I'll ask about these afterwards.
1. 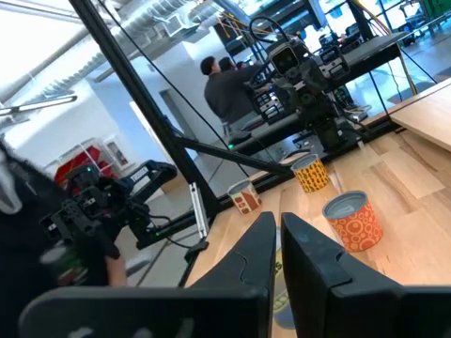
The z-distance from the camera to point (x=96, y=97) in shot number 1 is 15 feet.
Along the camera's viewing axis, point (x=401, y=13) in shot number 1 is 12 feet out.
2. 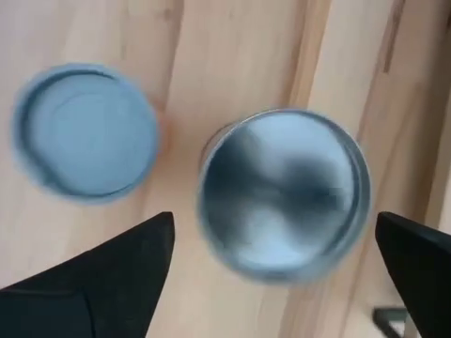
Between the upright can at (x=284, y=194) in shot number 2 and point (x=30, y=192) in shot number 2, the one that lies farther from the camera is point (x=30, y=192) in shot number 2.
